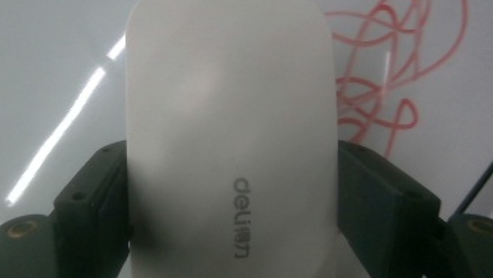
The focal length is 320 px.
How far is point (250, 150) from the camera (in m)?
0.086
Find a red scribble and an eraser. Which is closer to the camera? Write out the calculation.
Red scribble: pixel (397, 59), depth ~ 12.4 cm
Eraser: pixel (231, 148), depth ~ 8.6 cm
Depths: 8.6 < 12.4
Answer: eraser
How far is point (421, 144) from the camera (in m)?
0.128
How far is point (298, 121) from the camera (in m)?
0.088
